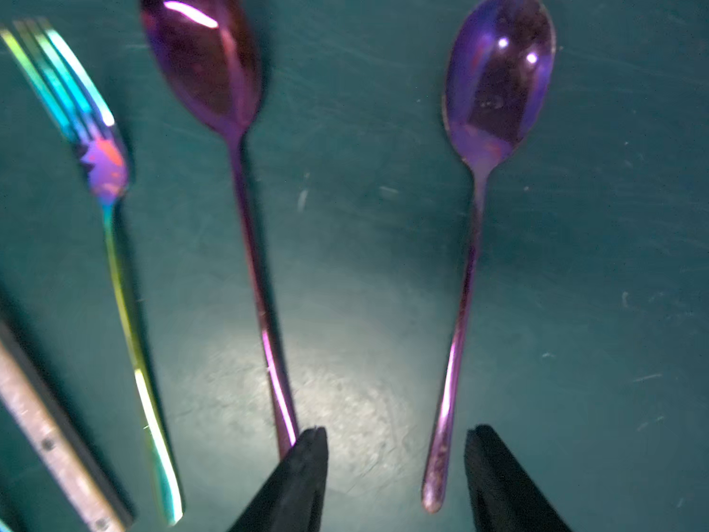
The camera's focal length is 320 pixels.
If the purple spoon @ <502, 56> were pushed sideways toward the image's nearest edge, would it go right or left? Answer: right
If air were blown at the purple spoon @ <502, 56> from the outside inward toward the photo's middle, which way would the purple spoon @ <502, 56> be pushed, right or left? Answer: left
To slide the iridescent fork @ <63, 86> away from the centre of the photo, which side of it should I push, right or left? Answer: right
